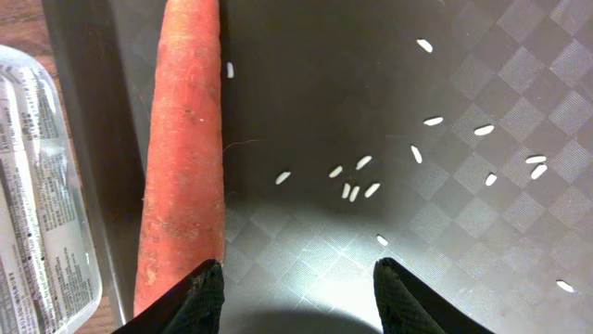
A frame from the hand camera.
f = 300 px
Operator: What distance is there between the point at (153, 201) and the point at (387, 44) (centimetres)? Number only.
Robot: 9.6
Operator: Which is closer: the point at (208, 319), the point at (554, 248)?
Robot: point at (208, 319)
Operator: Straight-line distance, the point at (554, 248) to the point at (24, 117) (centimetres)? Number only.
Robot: 19.6
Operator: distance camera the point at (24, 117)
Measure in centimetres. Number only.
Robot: 9.8
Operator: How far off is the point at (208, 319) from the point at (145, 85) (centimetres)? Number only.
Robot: 8.5
